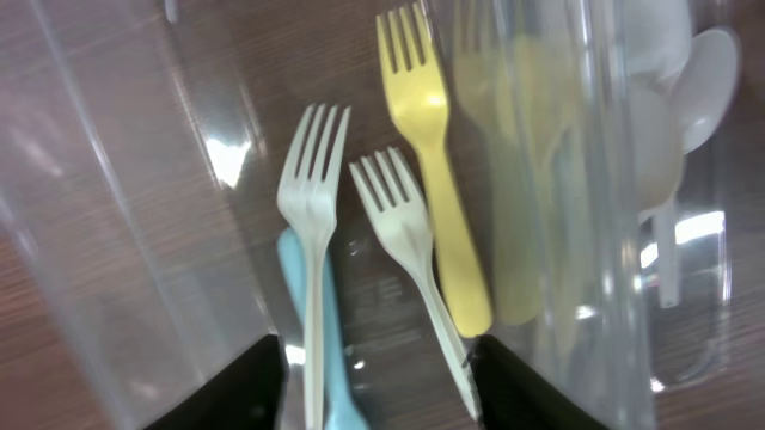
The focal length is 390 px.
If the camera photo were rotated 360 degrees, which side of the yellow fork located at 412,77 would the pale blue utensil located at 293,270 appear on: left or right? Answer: left
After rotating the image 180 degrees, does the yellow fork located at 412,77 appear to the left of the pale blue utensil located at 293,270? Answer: yes
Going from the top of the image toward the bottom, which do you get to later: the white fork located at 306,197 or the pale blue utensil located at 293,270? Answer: the pale blue utensil
